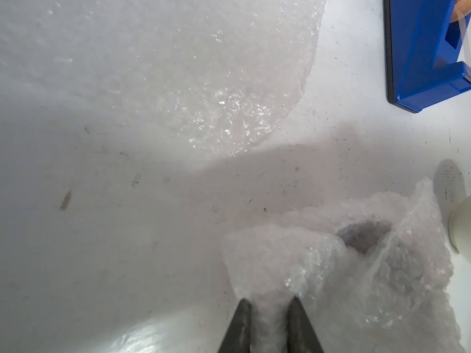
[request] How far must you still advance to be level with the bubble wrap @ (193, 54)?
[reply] Around 9.0 cm forward.
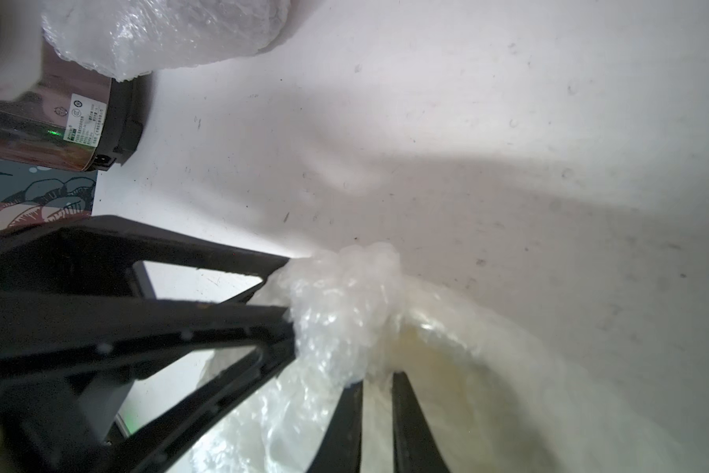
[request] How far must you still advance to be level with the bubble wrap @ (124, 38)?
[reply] Around 13.2 cm forward.
